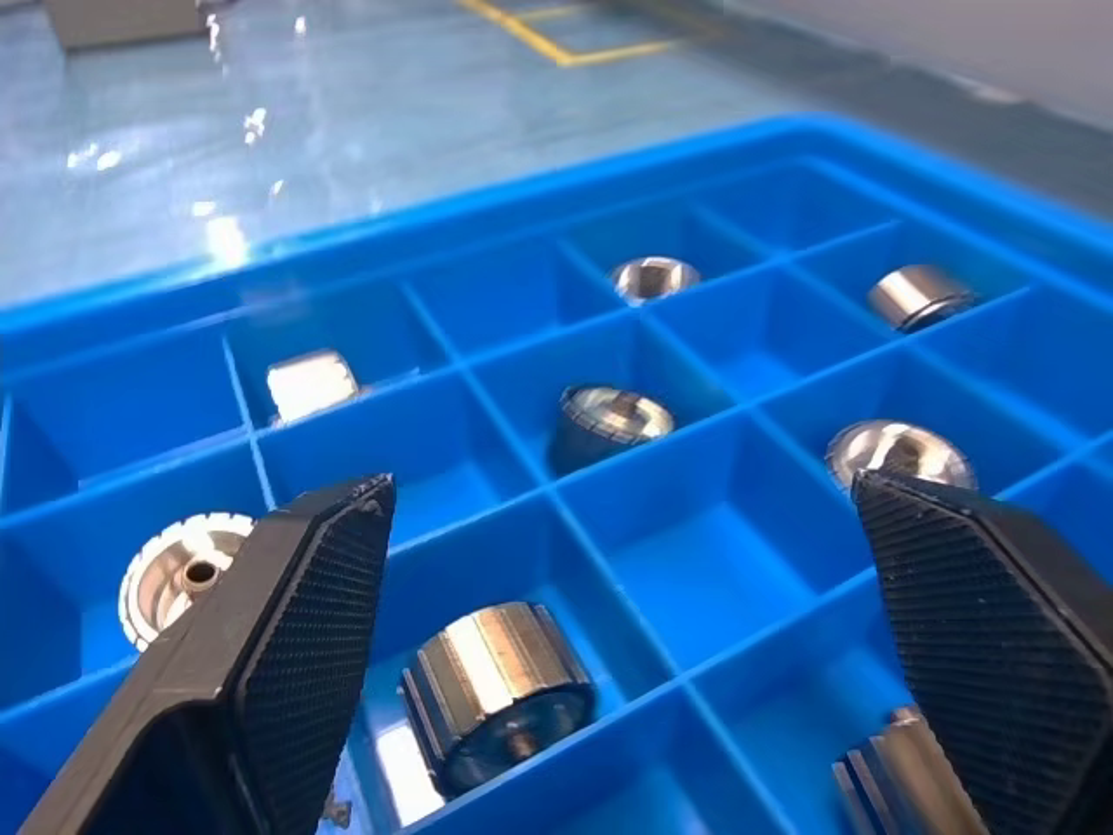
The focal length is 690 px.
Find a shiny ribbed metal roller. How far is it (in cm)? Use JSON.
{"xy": [496, 688], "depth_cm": 13.2}
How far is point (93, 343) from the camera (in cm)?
18.4
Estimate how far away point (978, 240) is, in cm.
21.6
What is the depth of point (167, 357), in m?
0.19
